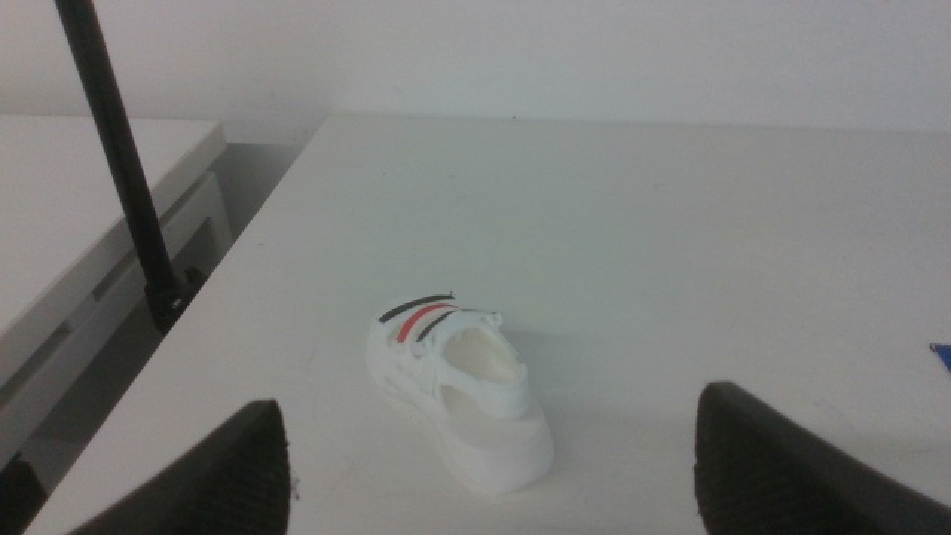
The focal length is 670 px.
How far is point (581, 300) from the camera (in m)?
0.410
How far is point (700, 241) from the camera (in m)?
0.467
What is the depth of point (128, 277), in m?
0.476
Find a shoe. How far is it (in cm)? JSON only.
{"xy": [459, 388], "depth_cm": 28.3}
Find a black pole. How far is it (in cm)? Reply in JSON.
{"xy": [119, 164], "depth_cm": 44.8}
